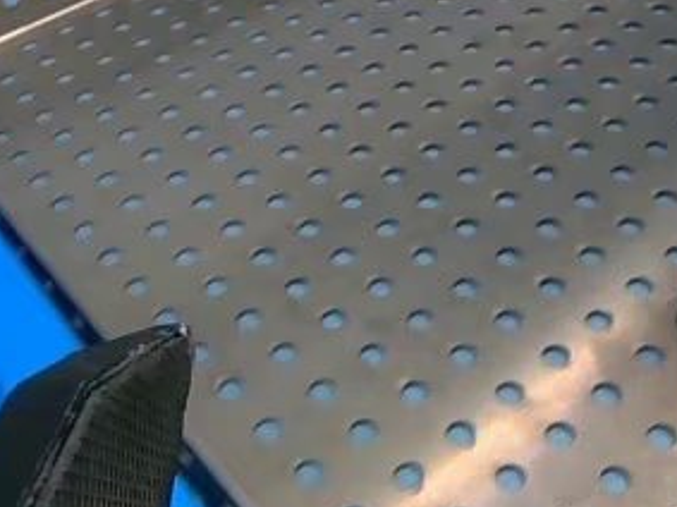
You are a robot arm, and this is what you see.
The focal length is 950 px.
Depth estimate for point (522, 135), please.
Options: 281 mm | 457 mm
281 mm

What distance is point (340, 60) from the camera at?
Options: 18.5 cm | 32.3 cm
32.3 cm

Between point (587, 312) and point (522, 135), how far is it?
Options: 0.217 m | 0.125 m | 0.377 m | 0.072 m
0.072 m

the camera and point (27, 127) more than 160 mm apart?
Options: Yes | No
Yes

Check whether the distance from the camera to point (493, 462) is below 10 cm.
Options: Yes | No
No

